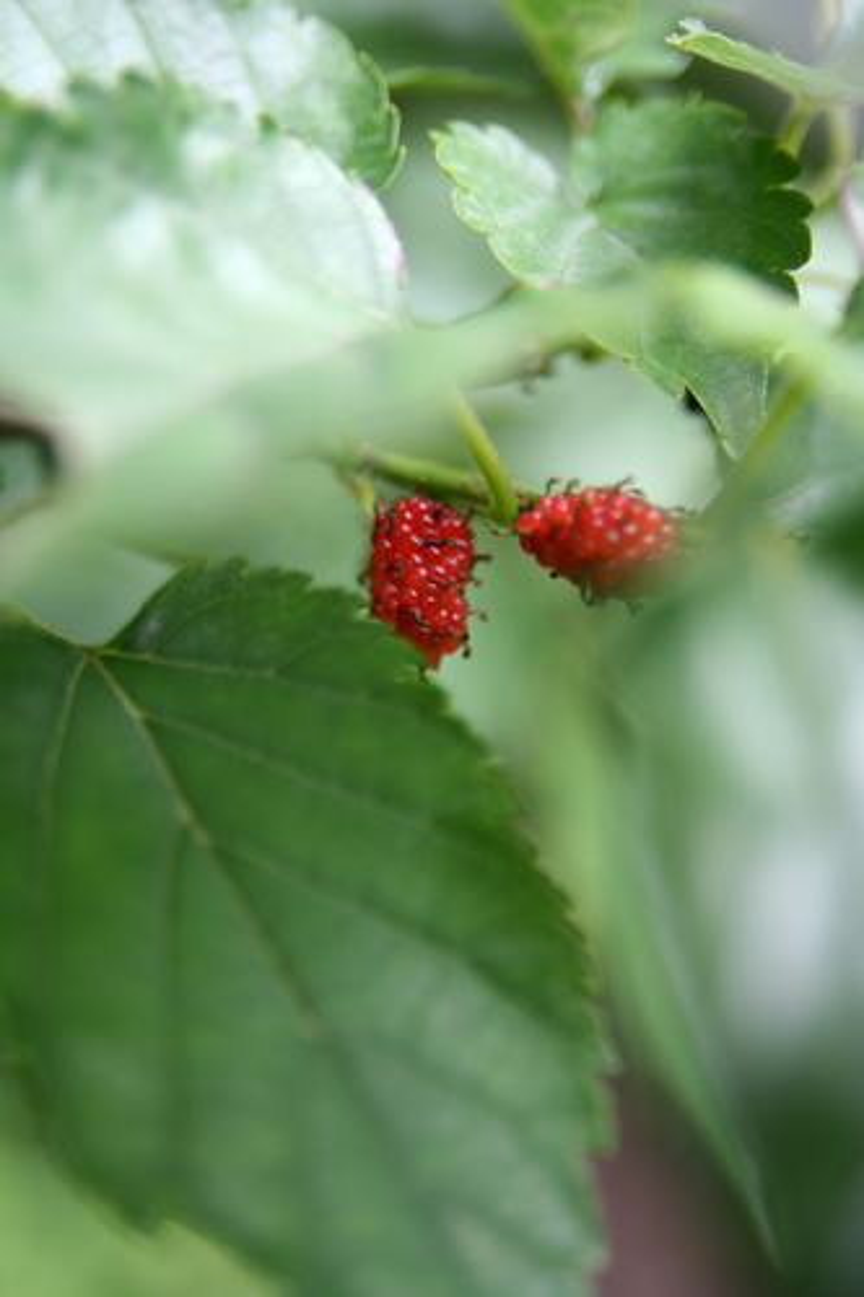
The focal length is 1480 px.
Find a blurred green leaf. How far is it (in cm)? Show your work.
Position in the image: (639, 224)
Opposite edges: (463, 123), (790, 284)
Apparent span = sqrt((790 - 463)**2 + (284 - 123)**2) = 364 px
True span ~ 3.2 cm
Depth = focal length * true span / apparent span = 1480 * 3.2 / 364 = 13.0 cm
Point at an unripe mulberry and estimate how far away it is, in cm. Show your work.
Position in the image: (421, 574)
Opposite edges: (413, 496), (434, 665)
Apparent span = sqrt((434 - 413)**2 + (665 - 496)**2) = 170 px
True span ~ 1.6 cm
Depth = focal length * true span / apparent span = 1480 * 1.6 / 170 = 13.9 cm
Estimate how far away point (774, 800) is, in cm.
12.6
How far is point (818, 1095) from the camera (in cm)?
17.2
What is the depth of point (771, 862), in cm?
14.7
